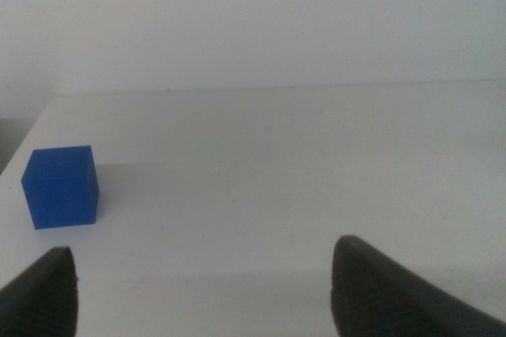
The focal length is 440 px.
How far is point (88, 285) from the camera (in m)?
0.326
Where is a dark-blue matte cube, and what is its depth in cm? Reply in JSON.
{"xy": [60, 180], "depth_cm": 36.1}
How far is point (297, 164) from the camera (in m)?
0.454
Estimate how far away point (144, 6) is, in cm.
57.3
